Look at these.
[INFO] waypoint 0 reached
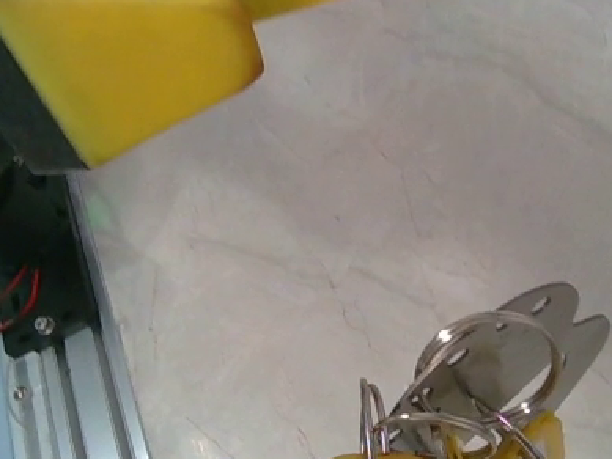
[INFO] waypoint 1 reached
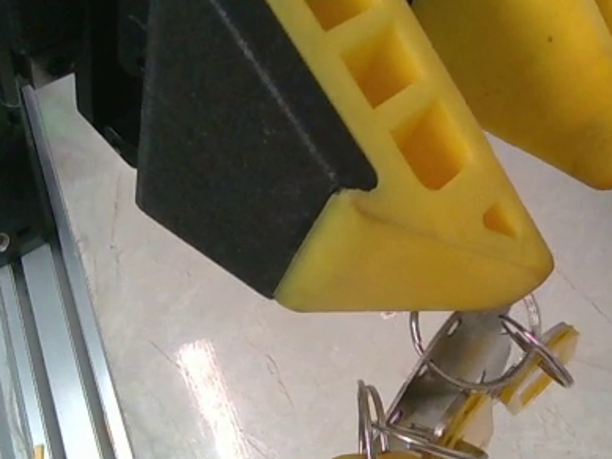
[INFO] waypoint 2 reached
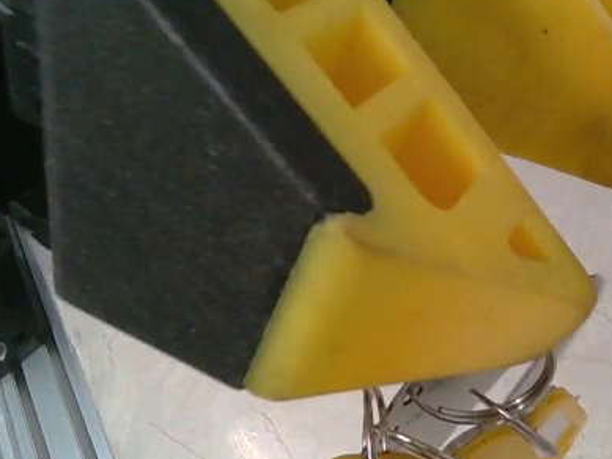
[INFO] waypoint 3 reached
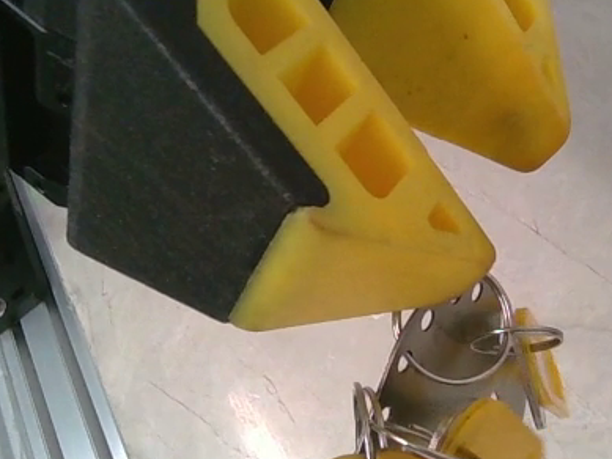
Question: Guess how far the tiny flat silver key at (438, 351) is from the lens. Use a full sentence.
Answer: Along the camera's viewing axis, the tiny flat silver key at (438, 351) is 11.5 centimeters out.

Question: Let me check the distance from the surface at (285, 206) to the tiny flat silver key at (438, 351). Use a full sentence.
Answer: A straight line from the surface at (285, 206) to the tiny flat silver key at (438, 351) would be 5.5 centimeters long.

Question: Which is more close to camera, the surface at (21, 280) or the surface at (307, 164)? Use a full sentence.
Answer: Looking at the surface at (21, 280) and the surface at (307, 164), what sits nearer the lens is the surface at (307, 164).

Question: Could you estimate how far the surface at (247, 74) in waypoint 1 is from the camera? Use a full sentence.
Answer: The z-distance from the camera to the surface at (247, 74) in waypoint 1 is 7.1 centimeters.

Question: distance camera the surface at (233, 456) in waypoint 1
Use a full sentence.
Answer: From the lens, the surface at (233, 456) in waypoint 1 is about 33.3 centimeters away.

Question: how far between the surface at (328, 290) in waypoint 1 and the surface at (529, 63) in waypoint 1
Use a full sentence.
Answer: Going straight from the surface at (328, 290) in waypoint 1 to the surface at (529, 63) in waypoint 1 covers 6.5 centimeters.

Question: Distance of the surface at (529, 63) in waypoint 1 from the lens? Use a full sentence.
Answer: The distance from the camera to the surface at (529, 63) in waypoint 1 is 11.8 centimeters.

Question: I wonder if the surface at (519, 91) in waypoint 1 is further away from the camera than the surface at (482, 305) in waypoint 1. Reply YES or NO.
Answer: YES

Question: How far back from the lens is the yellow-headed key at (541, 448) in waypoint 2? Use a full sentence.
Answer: Seen from the camera, the yellow-headed key at (541, 448) in waypoint 2 lies at a depth of 11.6 centimeters.

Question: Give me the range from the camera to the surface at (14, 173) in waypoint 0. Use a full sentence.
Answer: Seen from the camera, the surface at (14, 173) in waypoint 0 lies at a depth of 45.0 centimeters.

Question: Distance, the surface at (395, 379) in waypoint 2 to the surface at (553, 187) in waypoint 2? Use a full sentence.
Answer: The surface at (395, 379) in waypoint 2 and the surface at (553, 187) in waypoint 2 are 29.0 centimeters apart.

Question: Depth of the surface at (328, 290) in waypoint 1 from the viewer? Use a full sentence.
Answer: The surface at (328, 290) in waypoint 1 is at a depth of 8.7 centimeters.

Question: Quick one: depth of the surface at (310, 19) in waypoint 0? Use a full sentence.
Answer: The camera sees the surface at (310, 19) in waypoint 0 at a depth of 57.2 centimeters.

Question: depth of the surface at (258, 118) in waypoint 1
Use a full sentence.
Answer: The surface at (258, 118) in waypoint 1 is at a depth of 7.4 centimeters.

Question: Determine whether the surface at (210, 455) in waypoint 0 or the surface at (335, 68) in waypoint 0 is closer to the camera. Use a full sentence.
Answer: Between the surface at (335, 68) in waypoint 0 and the surface at (210, 455) in waypoint 0, the nearer to the camera turns out to be the surface at (210, 455) in waypoint 0.

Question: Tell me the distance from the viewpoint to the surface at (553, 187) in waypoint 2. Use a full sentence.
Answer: By my estimate, the surface at (553, 187) in waypoint 2 is 32.7 centimeters from the camera.

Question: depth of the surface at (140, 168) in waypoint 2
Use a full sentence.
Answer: Relative to the camera, the surface at (140, 168) in waypoint 2 sits at a depth of 6.1 centimeters.

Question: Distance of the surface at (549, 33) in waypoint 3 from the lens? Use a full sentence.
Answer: Seen from the camera, the surface at (549, 33) in waypoint 3 lies at a depth of 12.4 centimeters.

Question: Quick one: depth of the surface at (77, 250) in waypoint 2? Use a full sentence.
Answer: In camera coordinates, the surface at (77, 250) in waypoint 2 has a depth of 7.7 centimeters.

